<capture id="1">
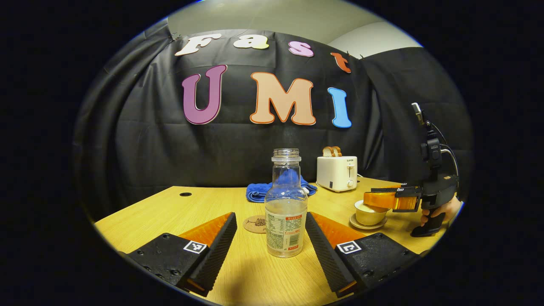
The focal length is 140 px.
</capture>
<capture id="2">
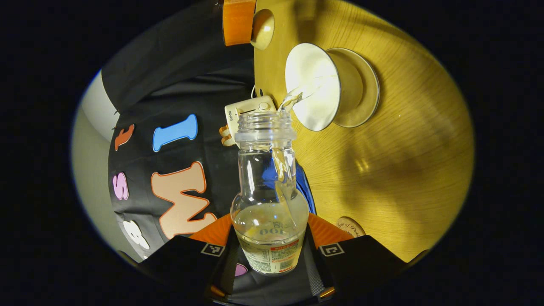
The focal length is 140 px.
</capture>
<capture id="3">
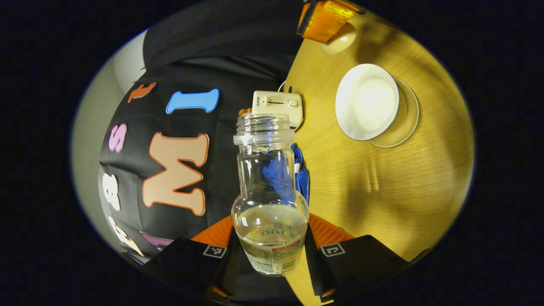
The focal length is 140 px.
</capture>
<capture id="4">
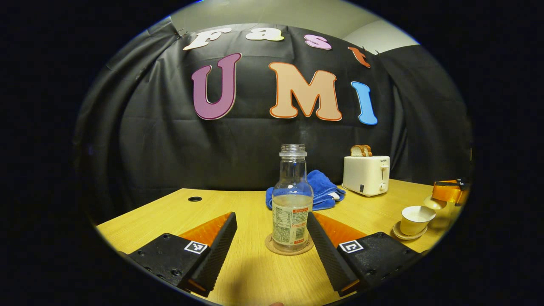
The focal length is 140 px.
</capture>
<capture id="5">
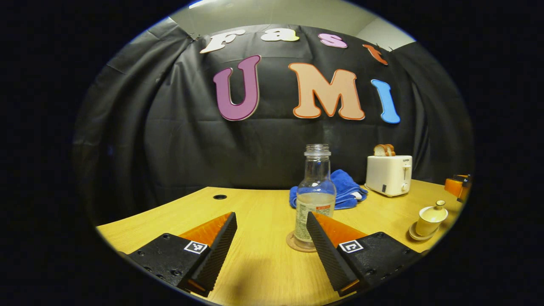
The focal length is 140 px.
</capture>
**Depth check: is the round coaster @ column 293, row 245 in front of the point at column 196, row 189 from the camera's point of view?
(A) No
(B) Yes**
B

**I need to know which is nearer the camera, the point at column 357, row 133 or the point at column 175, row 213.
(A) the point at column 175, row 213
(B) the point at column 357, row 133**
A

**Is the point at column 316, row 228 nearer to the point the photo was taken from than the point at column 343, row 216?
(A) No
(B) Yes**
B

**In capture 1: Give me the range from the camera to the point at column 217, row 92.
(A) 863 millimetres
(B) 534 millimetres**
B

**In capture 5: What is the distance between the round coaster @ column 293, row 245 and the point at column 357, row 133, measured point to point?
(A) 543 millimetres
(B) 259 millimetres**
A

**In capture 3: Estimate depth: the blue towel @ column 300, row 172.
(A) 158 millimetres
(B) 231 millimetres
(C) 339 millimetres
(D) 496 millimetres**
C

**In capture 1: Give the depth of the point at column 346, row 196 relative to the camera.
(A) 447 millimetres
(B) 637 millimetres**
A

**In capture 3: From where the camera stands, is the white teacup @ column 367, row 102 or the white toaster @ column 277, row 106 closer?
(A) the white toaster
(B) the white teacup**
B

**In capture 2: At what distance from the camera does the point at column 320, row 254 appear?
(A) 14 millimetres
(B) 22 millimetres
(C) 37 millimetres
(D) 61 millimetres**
D

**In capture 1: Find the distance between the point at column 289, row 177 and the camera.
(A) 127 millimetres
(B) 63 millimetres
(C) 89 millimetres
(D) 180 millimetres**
D

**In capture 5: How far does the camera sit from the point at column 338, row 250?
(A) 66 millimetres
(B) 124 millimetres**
A

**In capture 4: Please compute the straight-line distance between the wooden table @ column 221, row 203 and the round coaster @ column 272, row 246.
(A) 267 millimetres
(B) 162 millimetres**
A

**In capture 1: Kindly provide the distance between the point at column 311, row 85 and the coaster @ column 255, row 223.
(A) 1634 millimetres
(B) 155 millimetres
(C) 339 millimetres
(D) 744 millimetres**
D

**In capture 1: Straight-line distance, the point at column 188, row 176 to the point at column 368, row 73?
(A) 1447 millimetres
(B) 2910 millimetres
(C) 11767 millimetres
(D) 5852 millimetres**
A

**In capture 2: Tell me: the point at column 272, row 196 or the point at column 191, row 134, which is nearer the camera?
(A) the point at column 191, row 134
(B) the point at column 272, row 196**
B

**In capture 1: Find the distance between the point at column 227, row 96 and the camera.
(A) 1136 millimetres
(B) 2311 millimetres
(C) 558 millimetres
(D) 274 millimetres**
C

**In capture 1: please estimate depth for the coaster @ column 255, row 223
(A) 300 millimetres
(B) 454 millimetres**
A

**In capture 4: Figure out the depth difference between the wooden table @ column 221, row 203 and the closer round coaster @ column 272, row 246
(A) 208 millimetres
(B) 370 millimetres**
A

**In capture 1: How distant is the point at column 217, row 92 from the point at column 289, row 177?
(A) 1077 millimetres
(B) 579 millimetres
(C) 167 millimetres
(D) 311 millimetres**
B

